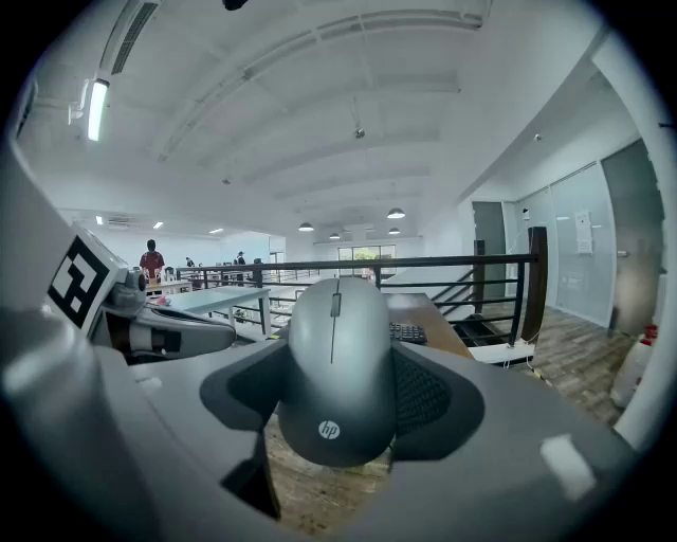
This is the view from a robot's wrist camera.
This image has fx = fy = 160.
The range from the camera to the point at (322, 133) is 275 centimeters.
The distance of the black keyboard seen at (406, 331) from the grey HP mouse seen at (336, 366) is about 54 centimeters.
Straight-line distance, the point at (474, 190) to the point at (317, 291): 329 centimeters.
In camera coordinates, the point at (321, 310) has a depth of 9 centimeters.
The real-world distance between the point at (365, 366) and the point at (409, 167) is approximately 502 centimeters.
The camera is separated from the grey HP mouse seen at (336, 366) by 7 centimeters.
